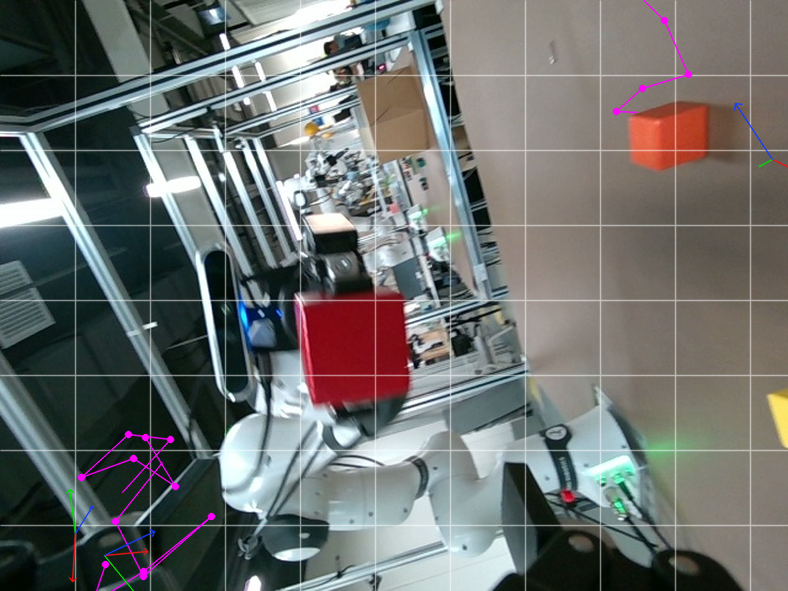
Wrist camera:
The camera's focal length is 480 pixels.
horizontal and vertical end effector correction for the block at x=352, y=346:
1.0 cm left, then 2.7 cm up.
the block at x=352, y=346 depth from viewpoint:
23.5 cm.
